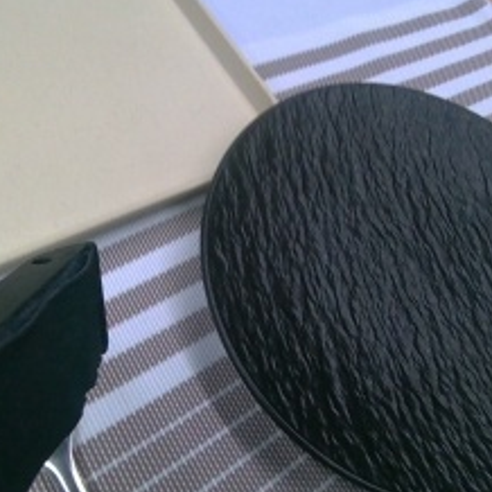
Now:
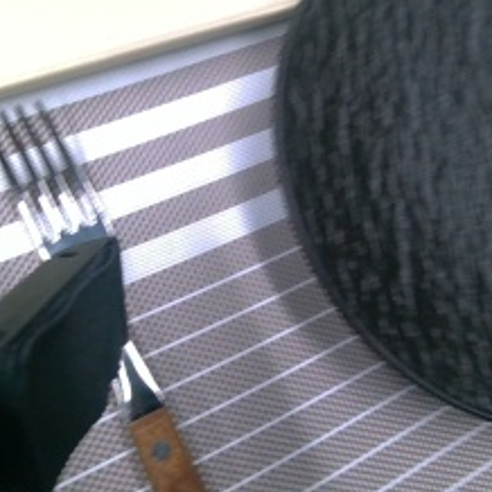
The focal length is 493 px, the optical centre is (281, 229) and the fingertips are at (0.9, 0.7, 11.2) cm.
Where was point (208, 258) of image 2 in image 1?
[160, 403]
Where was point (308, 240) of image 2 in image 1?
[245, 370]
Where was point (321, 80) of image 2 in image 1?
[239, 234]
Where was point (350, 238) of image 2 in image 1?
[283, 362]
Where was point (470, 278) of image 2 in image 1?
[396, 382]
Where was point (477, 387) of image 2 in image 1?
[421, 480]
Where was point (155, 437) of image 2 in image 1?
out of view
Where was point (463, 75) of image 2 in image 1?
[355, 213]
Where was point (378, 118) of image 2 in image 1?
[292, 258]
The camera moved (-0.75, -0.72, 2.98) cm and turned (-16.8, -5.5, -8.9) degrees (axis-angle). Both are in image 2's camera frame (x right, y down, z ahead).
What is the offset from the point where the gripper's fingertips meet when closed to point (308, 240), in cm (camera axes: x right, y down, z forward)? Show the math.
Same point in image 1: (245, 370)
Lens distortion: small
With the camera's turn undone = (245, 370) rotated by (16.8, 5.5, 8.9) degrees = (283, 219)
Parallax in x = 283 − 308 = -25 px
Pixels from centre = 283 − 281 = 2 px
Depth = (focal length × move right − pixels from centre × move ahead) ÷ parallax = (493 × (-0.75) − 2 × 2.98) ÷ (-25) = (-369.75 − 5.96) ÷ (-25) = -375.71 ÷ (-25) = 15.0 cm
Right of the camera = (x − centre x) × depth ÷ focal length = (308 − 281) × 15.0 ÷ 493 = 0.8 cm
Down from the camera = (y − centre y) × depth ÷ focal length = (240 − 229) × 15.0 ÷ 493 = 0.3 cm
From the fingertips = (right, down, depth) − fingertips = (0.8, 0.3, 15.0) − (0.9, 0.7, 11.2) = (-0.1, -0.4, 3.8) cm
Between the fingers? no
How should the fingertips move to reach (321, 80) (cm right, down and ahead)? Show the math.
Same point in image 1: (239, 234)
Lens distortion: small
With the camera's turn undone = (239, 234) rotated by (16.8, 5.5, 8.9) degrees = (297, 83)
Parallax in x = 297 − 321 = -24 px
Pixels from centre = 297 − 281 = 16 px
Depth = (focal length × move right − pixels from centre × move ahead) ÷ parallax = (493 × (-0.75) − 16 × 2.98) ÷ (-24) = (-369.75 − 47.68) ÷ (-24) = -417.43 ÷ (-24) = 17.4 cm
Right of the camera = (x − centre x) × depth ÷ focal length = (321 − 281) × 17.4 ÷ 493 = 1.4 cm
Down from the camera = (y − centre y) × depth ÷ focal length = (80 − 229) × 17.4 ÷ 493 = -5.3 cm
From the fingertips = (right, down, depth) − fingertips = (1.4, -5.3, 17.4) − (0.9, 0.7, 11.2) = (0.5, -6.0, 6.2) cm
Between the fingers? no
